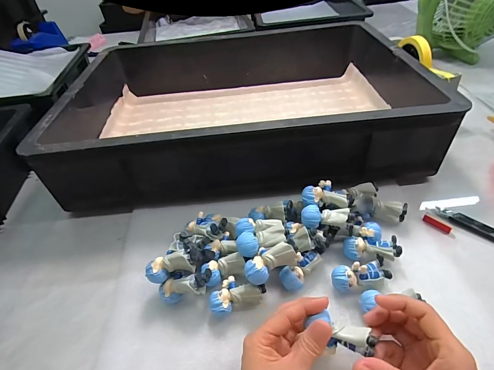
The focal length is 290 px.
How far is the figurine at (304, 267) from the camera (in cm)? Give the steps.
Opposite edges: (282, 284), (321, 257)
Actual span ~ 5.5 cm
Span in pixels = sqrt((321 - 282)**2 + (284 - 257)**2) = 47 px
Depth = focal length * actual span / span in pixels = 290 * 5.5 / 47 = 33.9 cm
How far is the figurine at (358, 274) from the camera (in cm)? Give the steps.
Opposite edges: (333, 286), (390, 272)
Actual span ~ 6.6 cm
Span in pixels = sqrt((390 - 333)**2 + (286 - 272)**2) = 59 px
Depth = focal length * actual span / span in pixels = 290 * 6.6 / 59 = 32.4 cm
